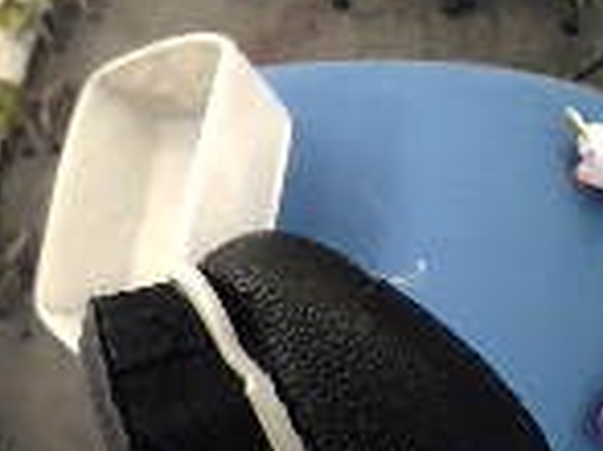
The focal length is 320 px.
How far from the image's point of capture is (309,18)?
1.18 meters

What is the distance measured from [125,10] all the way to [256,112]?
1979 mm

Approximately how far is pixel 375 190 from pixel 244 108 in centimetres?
17.1

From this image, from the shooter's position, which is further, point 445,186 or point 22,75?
point 22,75

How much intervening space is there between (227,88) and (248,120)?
4.6 cm

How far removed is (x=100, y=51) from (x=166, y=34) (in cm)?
53.2

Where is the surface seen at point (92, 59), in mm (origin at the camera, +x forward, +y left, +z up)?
(1497, 1195, 1054)

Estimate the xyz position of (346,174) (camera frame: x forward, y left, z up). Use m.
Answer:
(0.380, -0.053, 0.058)

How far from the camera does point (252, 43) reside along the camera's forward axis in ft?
4.02

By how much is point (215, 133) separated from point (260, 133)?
79 millimetres

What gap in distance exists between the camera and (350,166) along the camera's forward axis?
380 mm

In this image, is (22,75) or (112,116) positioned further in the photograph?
(22,75)

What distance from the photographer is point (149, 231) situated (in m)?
0.42

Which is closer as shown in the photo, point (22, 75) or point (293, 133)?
point (293, 133)

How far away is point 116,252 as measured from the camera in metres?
0.39

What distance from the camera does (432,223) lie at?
1.148 ft

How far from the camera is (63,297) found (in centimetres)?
32.2

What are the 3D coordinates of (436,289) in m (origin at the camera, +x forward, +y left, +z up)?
(0.339, -0.144, -0.065)

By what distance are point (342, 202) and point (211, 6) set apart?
148.6 cm

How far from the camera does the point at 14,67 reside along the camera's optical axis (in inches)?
60.55

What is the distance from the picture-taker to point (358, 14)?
112.4 centimetres
